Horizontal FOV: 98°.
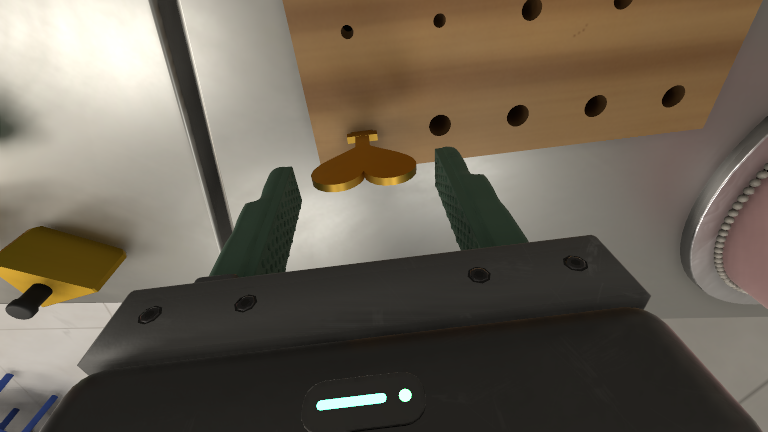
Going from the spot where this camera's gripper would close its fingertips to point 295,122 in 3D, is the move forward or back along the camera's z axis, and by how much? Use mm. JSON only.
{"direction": "forward", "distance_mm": 74}

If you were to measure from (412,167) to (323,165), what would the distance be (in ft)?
0.151

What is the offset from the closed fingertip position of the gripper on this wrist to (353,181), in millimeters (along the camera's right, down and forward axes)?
(-6, 4, -6)

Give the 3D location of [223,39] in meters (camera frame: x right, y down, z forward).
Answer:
(-0.098, -0.107, 0.204)

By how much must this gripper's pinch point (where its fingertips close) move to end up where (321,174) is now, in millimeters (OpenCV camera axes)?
(-22, -1, 1)

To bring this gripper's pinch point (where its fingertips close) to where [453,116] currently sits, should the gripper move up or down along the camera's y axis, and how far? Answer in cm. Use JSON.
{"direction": "up", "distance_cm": 4.0}

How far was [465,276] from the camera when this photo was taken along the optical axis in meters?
0.072

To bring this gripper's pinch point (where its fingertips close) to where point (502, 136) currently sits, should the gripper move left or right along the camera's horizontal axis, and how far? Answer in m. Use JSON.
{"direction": "right", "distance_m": 0.084}

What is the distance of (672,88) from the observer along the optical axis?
212mm

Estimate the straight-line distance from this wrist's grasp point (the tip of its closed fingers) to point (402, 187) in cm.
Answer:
11.3

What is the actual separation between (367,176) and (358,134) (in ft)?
0.168

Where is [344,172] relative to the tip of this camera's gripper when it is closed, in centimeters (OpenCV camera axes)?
(-1.1, -0.1, 0.0)

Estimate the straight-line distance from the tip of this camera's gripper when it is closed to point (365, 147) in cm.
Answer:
2.9

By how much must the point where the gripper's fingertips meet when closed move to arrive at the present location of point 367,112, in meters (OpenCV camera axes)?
(-0.001, -0.041, 0.035)

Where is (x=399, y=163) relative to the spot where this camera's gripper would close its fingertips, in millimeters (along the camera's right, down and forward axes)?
(16, -6, 2)

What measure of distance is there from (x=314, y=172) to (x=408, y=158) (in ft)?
0.155

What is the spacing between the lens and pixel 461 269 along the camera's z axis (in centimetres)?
7.4

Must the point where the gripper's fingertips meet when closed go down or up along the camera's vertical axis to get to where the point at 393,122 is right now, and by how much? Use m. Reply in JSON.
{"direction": "up", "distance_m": 0.037}

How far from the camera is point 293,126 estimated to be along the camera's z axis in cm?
23.7

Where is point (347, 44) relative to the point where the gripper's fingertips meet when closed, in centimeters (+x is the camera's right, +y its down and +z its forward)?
(-1.1, -7.0, 1.4)
